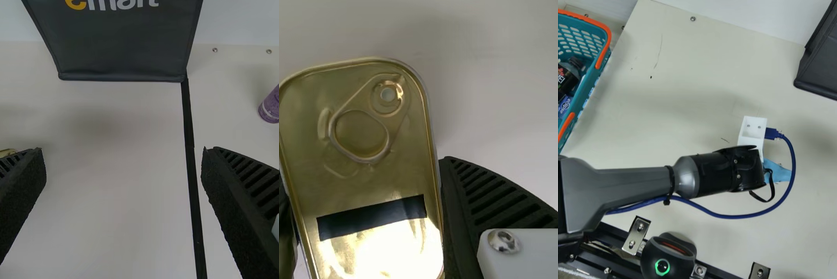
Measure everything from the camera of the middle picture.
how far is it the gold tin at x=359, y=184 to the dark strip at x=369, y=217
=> 0.5 in
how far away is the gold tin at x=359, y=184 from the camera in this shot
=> 3.8 in
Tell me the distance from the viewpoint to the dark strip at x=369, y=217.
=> 3.9 in
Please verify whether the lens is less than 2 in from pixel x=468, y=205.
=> No
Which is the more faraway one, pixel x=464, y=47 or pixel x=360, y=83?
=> Pixel x=464, y=47
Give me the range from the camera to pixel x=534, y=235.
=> 2.8 in
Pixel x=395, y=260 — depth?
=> 4.1 in
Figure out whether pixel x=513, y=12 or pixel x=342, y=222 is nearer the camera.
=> Pixel x=342, y=222
